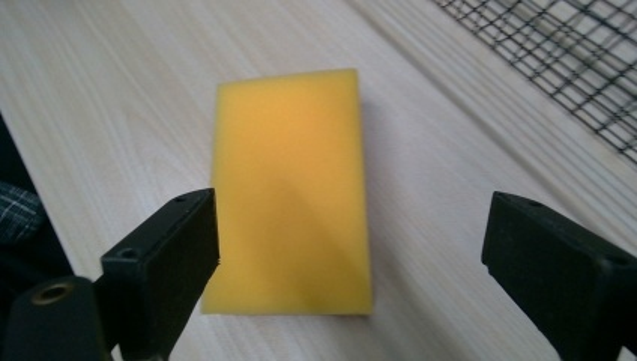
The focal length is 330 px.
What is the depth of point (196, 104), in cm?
19.9
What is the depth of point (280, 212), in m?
0.14
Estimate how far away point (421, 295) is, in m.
0.15
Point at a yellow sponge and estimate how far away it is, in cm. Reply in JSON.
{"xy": [289, 181], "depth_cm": 14.4}
